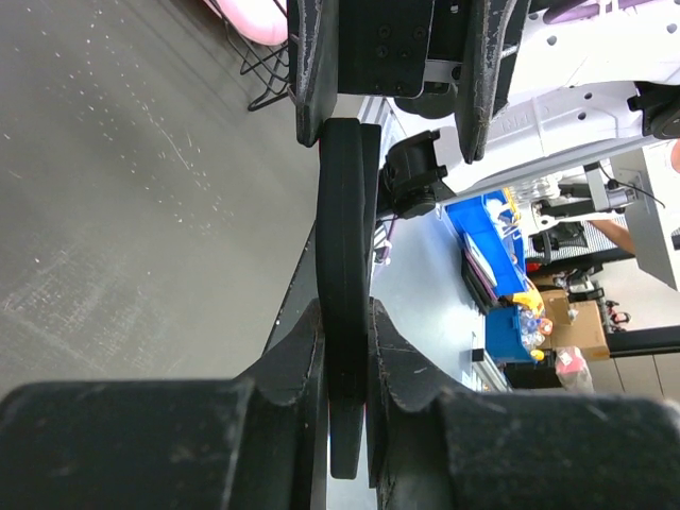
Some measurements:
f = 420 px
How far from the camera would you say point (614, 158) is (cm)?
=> 95.4 centimetres
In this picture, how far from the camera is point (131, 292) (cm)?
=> 29.6 centimetres
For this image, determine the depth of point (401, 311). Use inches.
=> 25.5 inches
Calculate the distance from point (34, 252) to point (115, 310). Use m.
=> 0.061 metres
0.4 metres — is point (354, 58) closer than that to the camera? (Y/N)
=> Y
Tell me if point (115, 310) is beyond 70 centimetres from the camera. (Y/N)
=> N
